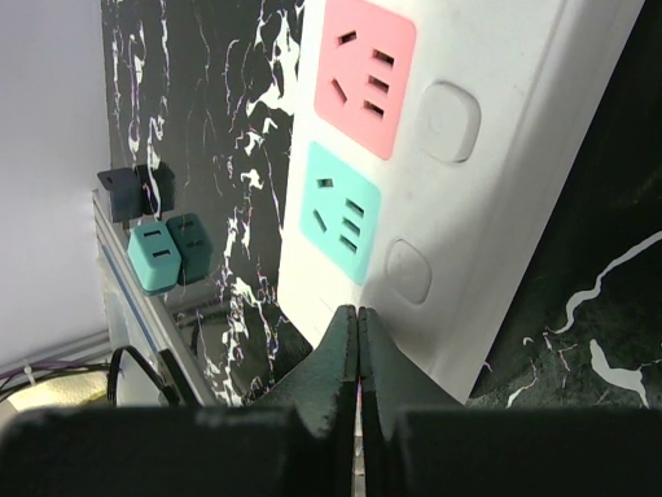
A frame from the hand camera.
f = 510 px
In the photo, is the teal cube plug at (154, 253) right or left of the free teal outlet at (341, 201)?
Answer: left
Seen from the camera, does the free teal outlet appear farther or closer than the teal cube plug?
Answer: closer
